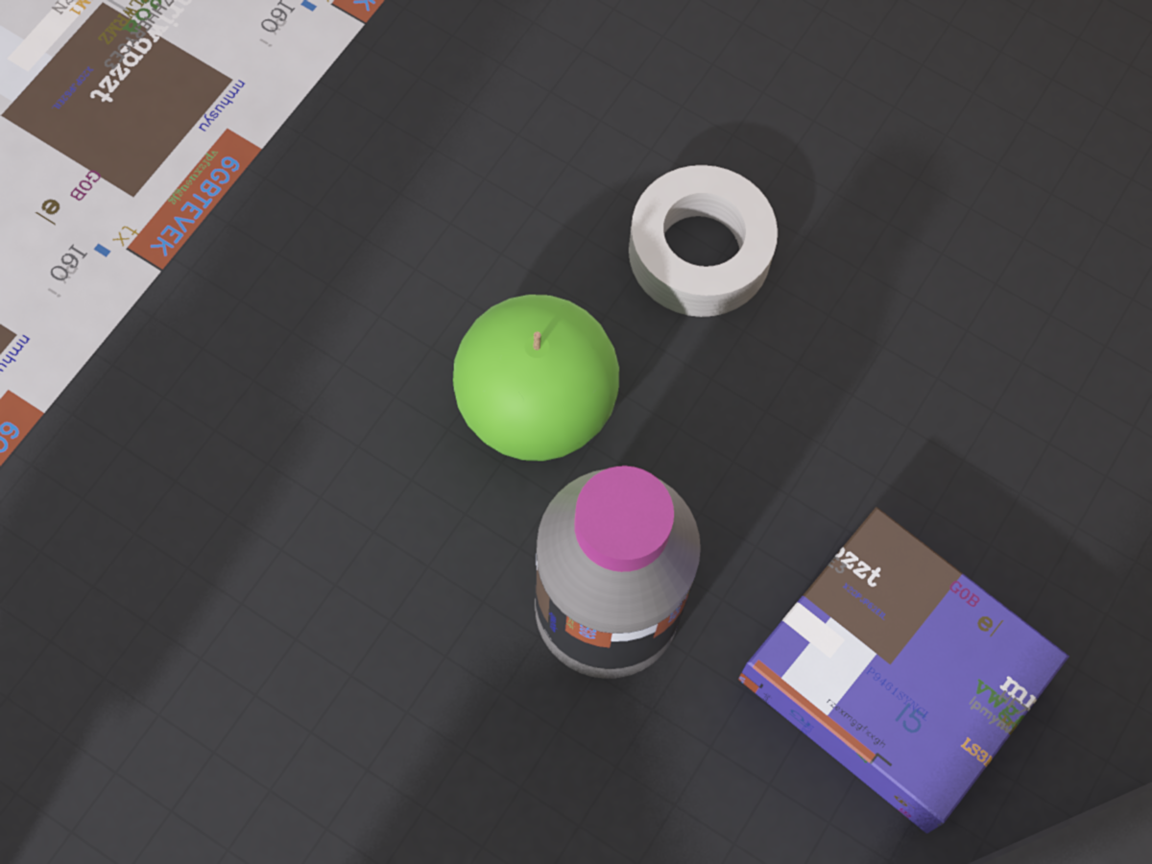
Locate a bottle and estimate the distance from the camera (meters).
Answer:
(613, 571), 0.526 meters

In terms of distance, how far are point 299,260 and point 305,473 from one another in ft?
0.291

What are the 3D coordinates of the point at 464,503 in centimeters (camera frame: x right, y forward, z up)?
(-4.2, 63.3, -2.7)

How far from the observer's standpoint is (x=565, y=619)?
55.7 centimetres

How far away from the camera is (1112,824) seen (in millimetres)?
588

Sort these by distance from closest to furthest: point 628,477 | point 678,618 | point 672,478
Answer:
1. point 628,477
2. point 678,618
3. point 672,478

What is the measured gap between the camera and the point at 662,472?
0.640 m

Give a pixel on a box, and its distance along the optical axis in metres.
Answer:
[903, 670], 0.588 metres

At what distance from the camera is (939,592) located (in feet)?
1.964

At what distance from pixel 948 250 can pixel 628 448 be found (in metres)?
0.154

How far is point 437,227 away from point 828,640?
225mm

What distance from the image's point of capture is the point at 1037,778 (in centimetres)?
60.3

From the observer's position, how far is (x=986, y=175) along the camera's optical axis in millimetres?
690

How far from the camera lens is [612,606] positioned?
0.535 metres

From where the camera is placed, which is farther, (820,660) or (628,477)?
(820,660)

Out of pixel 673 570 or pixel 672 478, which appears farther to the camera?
pixel 672 478

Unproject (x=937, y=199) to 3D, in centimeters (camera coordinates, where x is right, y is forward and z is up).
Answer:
(14.6, 68.5, 9.4)

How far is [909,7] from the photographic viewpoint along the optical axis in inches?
28.27

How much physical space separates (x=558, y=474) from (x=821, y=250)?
0.464ft
